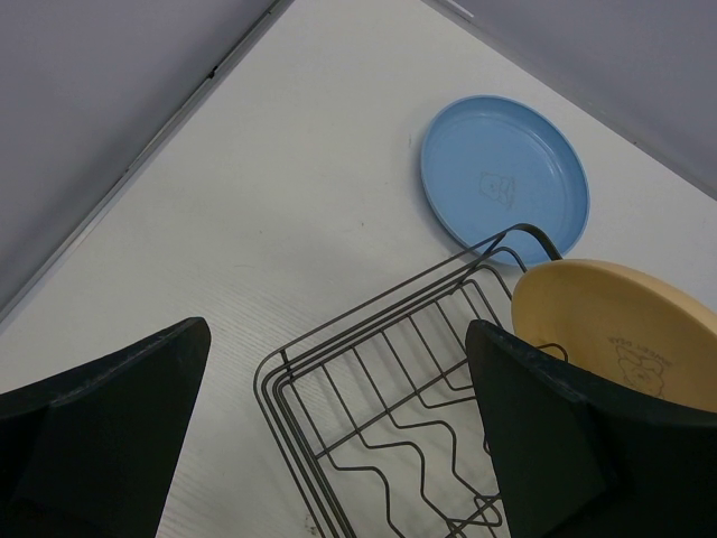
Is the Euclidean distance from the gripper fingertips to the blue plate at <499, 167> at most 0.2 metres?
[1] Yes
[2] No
2
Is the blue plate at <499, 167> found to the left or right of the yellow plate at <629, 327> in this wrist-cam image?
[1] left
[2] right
1
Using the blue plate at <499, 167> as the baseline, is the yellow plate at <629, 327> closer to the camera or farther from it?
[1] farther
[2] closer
2
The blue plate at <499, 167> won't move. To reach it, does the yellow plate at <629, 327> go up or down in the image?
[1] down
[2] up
2
